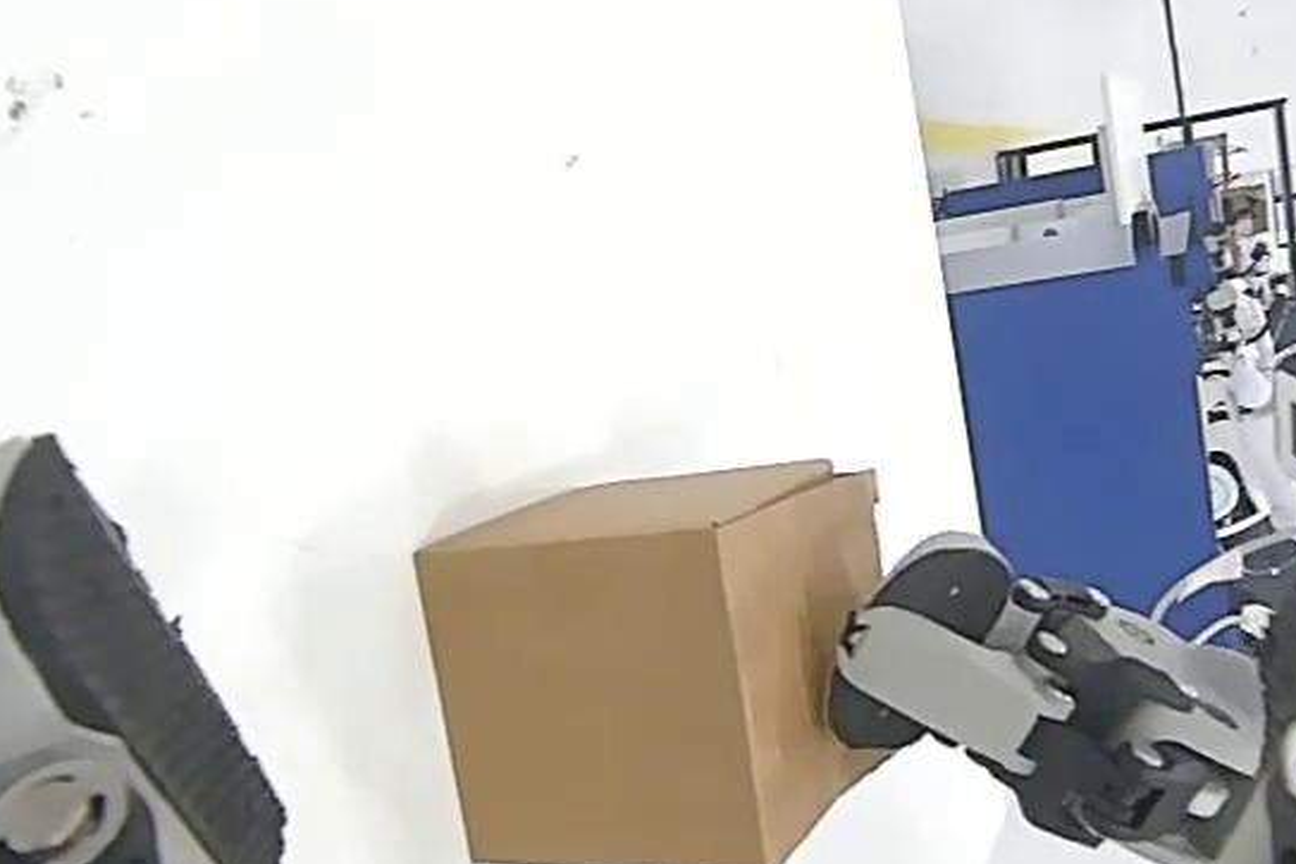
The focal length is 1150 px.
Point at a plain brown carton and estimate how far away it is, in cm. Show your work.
Position in the image: (626, 643)
Opposite edges: (443, 706), (832, 664)
Span in pixels = sqrt((832 - 443)**2 + (706 - 664)**2) = 391 px
Physical span ~ 9.4 cm
Distance = focal length * physical span / span in pixels = 1150 * 9.4 / 391 = 27.6 cm
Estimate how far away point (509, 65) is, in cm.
33.1
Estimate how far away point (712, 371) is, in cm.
43.6
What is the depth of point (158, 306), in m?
0.212
